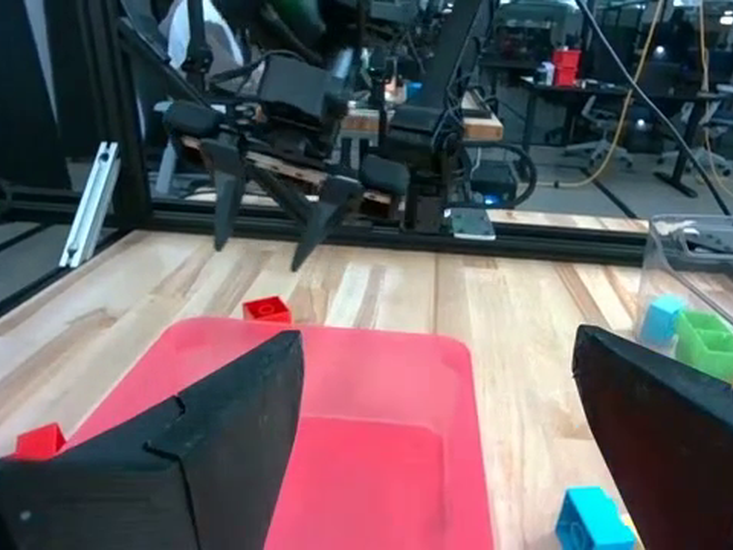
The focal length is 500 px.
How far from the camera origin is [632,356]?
8.5cm

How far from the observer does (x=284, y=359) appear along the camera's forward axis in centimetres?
9.3

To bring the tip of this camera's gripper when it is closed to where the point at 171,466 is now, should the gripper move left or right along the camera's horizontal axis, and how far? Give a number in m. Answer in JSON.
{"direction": "left", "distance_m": 0.041}

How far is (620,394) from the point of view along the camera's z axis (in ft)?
0.28

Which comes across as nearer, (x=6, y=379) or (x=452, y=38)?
(x=6, y=379)

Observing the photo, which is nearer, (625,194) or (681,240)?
(681,240)

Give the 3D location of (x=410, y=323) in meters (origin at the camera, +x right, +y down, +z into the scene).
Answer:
(0.040, 0.043, 0.452)

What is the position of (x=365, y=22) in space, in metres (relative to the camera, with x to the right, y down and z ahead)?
(0.000, -0.202, 0.396)

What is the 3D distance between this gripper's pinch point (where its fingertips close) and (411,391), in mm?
237

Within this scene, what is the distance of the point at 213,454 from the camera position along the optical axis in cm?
6.8

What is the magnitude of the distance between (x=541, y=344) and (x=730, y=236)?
23.0 cm

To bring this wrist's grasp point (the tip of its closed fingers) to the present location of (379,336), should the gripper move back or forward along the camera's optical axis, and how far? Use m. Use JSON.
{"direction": "forward", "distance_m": 0.217}

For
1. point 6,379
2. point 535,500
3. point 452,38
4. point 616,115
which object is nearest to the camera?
point 535,500

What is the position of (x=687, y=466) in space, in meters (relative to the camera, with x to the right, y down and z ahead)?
(0.047, 0.028, 0.069)

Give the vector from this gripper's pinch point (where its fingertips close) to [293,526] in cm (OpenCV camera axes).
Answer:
(-5.7, 11.6, 15.9)

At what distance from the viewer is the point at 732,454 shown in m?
0.06

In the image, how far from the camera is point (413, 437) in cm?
32.4

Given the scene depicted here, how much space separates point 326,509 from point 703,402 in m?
0.25

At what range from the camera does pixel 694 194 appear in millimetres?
3582

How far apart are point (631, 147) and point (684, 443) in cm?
478.4

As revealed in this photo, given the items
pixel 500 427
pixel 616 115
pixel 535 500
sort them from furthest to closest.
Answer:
pixel 616 115
pixel 500 427
pixel 535 500

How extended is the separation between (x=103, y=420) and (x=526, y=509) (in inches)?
9.29

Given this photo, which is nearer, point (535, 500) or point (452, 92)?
point (535, 500)

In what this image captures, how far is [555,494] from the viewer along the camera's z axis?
0.28 meters

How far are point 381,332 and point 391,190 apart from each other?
0.371 feet

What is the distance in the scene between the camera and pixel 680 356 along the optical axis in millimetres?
373

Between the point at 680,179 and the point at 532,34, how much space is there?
169.9 cm
